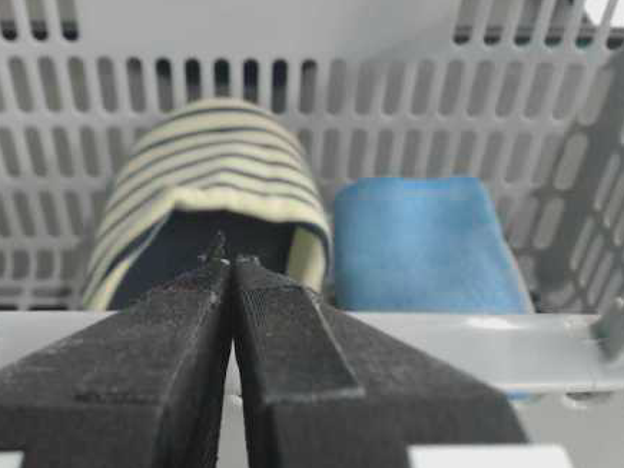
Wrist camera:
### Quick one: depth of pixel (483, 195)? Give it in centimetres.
45.9

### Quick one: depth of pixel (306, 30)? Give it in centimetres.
46.0

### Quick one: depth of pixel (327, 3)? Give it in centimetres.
45.0

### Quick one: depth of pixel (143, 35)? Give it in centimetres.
45.4

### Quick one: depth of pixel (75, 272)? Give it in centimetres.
55.4

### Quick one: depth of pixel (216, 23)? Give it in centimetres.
45.3

